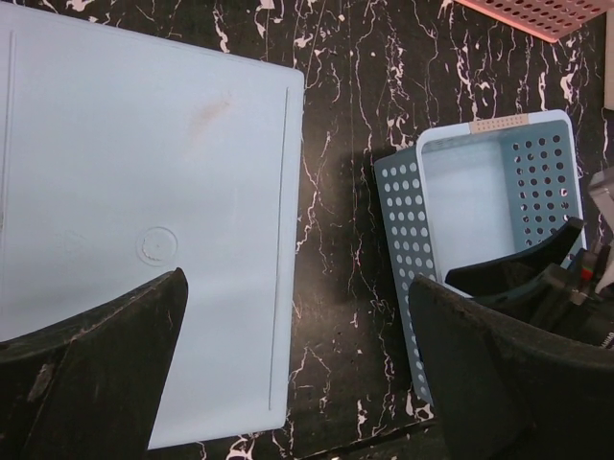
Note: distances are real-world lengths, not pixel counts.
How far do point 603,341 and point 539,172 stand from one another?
0.828 feet

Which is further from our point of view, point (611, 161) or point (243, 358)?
point (611, 161)

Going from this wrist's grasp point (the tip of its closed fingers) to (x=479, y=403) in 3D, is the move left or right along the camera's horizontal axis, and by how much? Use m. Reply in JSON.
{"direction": "right", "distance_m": 0.045}

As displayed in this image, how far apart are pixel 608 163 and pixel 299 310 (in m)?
0.538

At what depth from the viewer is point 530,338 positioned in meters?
0.082

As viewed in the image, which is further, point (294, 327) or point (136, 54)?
point (294, 327)

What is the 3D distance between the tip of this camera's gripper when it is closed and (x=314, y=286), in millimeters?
228

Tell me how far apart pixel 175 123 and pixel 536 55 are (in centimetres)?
50.0

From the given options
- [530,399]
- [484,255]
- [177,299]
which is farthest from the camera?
[484,255]

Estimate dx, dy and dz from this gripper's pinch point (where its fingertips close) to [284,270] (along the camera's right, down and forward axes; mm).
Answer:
(-9, 9, 123)

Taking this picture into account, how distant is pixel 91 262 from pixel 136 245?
27 mm

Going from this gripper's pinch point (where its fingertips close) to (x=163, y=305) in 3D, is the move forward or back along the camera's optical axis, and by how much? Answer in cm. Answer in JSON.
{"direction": "back", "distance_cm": 2.5}

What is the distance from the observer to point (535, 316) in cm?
24.3

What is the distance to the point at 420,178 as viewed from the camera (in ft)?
1.057

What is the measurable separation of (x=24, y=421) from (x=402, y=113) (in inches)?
16.41

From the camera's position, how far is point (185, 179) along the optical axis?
0.801ft

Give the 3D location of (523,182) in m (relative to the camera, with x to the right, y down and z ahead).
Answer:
(0.273, -0.061, 0.455)

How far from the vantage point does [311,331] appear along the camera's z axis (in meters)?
0.374

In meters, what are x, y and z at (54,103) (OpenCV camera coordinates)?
(-0.142, -0.074, 0.214)

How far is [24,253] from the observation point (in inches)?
8.28

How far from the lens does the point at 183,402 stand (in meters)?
0.246

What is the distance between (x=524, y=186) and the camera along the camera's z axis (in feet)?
1.480

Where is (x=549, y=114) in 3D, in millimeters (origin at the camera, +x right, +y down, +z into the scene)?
(256, -121, 381)

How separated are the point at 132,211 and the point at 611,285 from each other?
0.996 feet

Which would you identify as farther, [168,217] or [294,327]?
[294,327]

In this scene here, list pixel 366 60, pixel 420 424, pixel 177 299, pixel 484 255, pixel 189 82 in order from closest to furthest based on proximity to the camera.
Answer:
pixel 177 299, pixel 189 82, pixel 366 60, pixel 420 424, pixel 484 255

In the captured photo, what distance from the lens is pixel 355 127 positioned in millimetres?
389
